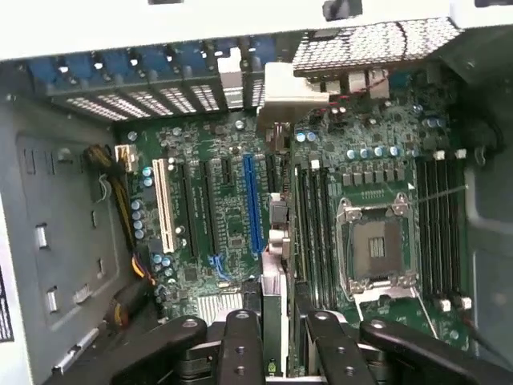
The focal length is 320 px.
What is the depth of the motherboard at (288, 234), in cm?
30.5
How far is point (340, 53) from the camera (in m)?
0.218
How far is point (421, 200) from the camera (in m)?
0.299
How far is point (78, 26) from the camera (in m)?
0.139
